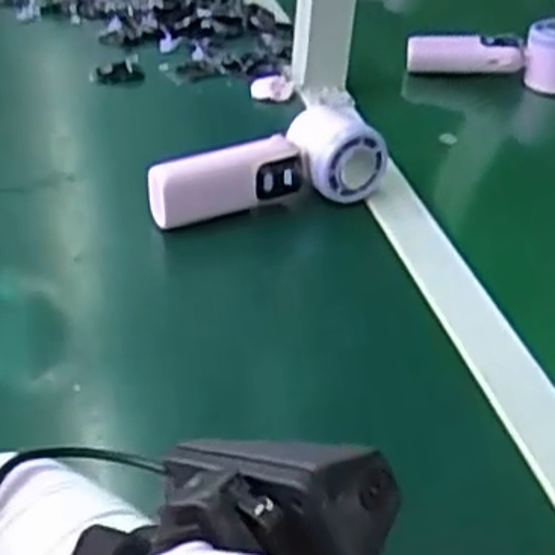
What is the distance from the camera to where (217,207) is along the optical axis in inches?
24.85

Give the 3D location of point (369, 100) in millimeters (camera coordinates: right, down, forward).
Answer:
(90, -173, 911)

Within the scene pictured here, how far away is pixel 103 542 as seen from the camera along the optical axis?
0.740 ft

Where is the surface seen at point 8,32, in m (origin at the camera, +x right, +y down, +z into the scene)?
(-0.268, -0.244, 0.925)

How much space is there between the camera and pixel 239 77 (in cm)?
85.6

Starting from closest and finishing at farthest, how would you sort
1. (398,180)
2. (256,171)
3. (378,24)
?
1. (256,171)
2. (398,180)
3. (378,24)

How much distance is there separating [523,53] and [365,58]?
1.263 ft

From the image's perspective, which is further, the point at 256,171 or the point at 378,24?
the point at 378,24

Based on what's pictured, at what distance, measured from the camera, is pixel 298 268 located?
0.635m

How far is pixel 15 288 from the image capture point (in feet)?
1.817

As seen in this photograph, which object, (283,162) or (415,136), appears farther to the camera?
(415,136)

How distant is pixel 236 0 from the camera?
1040 millimetres

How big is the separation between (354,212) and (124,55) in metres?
0.323

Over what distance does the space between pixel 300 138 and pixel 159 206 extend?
11.1 centimetres

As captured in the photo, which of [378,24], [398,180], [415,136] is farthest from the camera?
[378,24]

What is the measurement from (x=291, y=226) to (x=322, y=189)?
34 millimetres

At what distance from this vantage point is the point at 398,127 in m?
0.929

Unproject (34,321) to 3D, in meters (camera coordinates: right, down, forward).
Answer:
(-0.140, 0.025, 0.534)

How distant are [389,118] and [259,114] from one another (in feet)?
0.527

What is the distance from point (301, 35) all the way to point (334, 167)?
0.205 m

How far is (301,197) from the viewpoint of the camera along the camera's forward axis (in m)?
0.656

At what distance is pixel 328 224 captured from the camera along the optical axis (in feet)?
2.129
